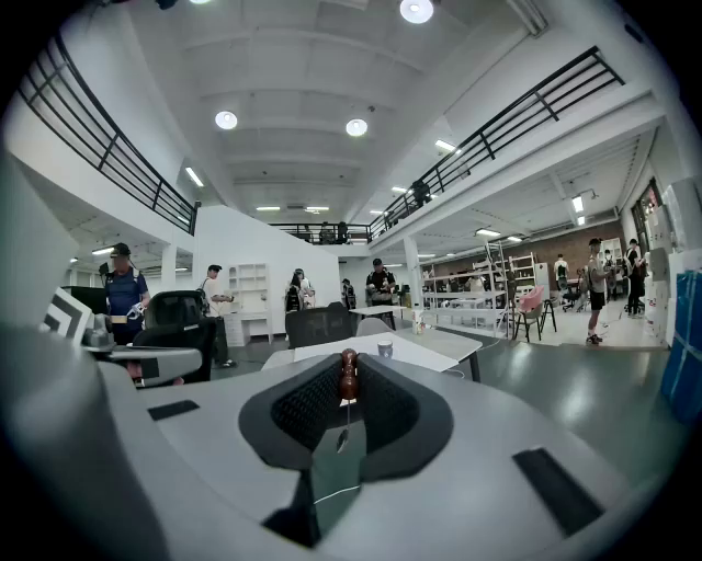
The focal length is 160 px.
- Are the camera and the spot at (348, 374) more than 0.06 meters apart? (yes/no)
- Yes
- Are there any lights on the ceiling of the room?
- Yes, several lights are visible on the ceiling.
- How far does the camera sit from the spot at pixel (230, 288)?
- Along the camera's viewing axis, the spot at pixel (230, 288) is 3.43 meters out.
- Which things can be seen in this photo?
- The photo shows several people, chairs, tables, shelves, ceiling lights, upper-level railings and a brown object held between black jaws.
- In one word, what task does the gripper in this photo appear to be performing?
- Grasping
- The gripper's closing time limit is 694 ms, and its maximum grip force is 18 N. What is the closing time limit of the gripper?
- 694 ms
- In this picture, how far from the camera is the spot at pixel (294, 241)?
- Measured from the camera, the spot at pixel (294, 241) is 4.12 meters away.
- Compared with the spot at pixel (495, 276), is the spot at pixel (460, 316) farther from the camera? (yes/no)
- Yes
